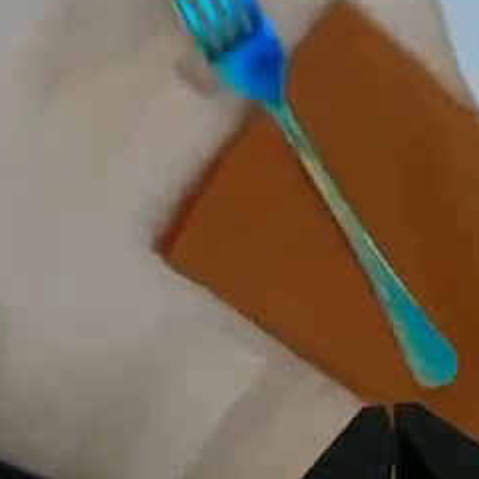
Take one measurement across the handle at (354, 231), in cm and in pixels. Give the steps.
Real size ≈ 13.1 cm
Opposite edges: (279, 106), (446, 384)
Size in the image = sqrt((446 - 279)^2 + (384 - 106)^2) = 324 px
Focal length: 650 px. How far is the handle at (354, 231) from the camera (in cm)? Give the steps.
Depth = focal length * real size / size in the image = 650 * 13.1 / 324 = 26.3 cm
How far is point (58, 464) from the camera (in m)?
0.264
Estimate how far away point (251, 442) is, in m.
0.278
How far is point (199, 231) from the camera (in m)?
0.233
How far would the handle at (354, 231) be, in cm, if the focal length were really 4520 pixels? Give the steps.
Depth = focal length * real size / size in the image = 4520 * 13.1 / 324 = 182.8 cm
